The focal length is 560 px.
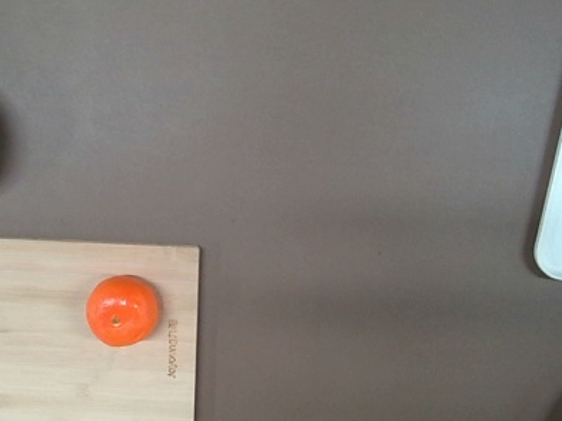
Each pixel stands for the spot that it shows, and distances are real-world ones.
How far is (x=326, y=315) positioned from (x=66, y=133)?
355 millimetres

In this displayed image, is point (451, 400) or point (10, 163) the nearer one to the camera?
point (10, 163)

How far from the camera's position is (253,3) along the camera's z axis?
1.955 feet

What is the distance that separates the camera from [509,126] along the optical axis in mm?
635

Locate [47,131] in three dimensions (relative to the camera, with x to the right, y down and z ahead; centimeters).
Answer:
(-25.5, -8.7, 58.9)

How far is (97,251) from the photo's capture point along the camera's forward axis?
595 millimetres

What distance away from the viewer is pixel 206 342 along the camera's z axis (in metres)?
0.630

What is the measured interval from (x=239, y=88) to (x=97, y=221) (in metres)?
0.213

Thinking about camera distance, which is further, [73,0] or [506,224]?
[506,224]

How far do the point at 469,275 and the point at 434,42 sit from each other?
257 millimetres

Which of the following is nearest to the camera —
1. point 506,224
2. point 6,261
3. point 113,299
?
point 113,299

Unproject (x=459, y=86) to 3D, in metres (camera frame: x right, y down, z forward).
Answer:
(0.188, -0.130, 0.626)

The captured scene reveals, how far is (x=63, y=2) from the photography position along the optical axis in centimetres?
57.7

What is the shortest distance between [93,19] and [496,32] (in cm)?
42.4

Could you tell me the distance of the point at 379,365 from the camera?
65.1cm

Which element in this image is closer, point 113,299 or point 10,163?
point 113,299

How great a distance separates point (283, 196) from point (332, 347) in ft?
0.603

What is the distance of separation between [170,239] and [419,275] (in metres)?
0.284

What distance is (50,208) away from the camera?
1.960ft

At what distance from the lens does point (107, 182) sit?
1.972 ft

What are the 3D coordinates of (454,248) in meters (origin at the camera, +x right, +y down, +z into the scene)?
(0.192, 0.044, 0.644)

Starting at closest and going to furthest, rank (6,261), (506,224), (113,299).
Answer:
(113,299)
(6,261)
(506,224)

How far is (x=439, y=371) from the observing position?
2.161 feet
